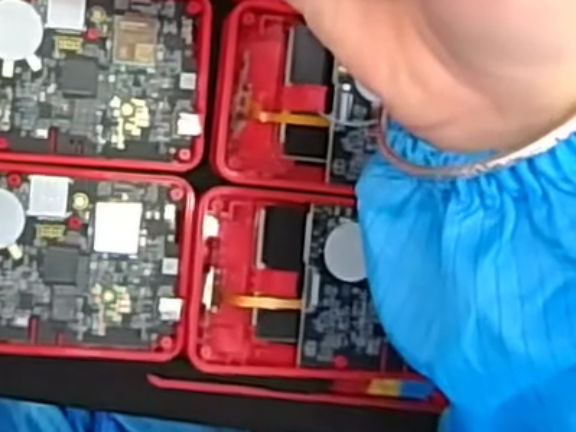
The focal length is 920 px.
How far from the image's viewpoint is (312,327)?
32.1 centimetres

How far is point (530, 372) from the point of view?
0.23 m

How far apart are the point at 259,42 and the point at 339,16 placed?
0.09m

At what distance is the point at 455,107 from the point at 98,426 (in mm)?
263

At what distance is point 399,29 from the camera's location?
22.6cm

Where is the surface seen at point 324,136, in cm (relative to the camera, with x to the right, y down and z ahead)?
(1.2, -2.8, 32.2)

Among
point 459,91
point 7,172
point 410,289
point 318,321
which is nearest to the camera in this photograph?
point 459,91

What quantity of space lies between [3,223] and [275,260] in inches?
3.68

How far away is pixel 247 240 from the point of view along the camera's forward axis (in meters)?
0.32

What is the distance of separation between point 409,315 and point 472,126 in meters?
0.06

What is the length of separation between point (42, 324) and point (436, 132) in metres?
0.14

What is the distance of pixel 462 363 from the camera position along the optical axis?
24.2 cm

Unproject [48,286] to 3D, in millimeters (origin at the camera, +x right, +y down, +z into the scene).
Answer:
(-78, 24, 295)

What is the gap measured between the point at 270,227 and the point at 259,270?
0.62 inches

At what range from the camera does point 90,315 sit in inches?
11.79

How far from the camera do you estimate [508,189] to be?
0.772 feet

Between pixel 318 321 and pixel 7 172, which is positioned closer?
pixel 7 172

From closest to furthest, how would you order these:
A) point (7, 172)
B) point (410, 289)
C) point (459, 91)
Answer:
point (459, 91) → point (410, 289) → point (7, 172)

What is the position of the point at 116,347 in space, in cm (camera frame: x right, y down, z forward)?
(-5.7, 4.4, 30.4)

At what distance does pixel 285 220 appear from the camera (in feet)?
1.06

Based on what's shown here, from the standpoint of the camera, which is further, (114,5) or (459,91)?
(114,5)

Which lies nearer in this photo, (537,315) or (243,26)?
(537,315)

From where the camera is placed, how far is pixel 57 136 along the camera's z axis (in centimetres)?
29.3
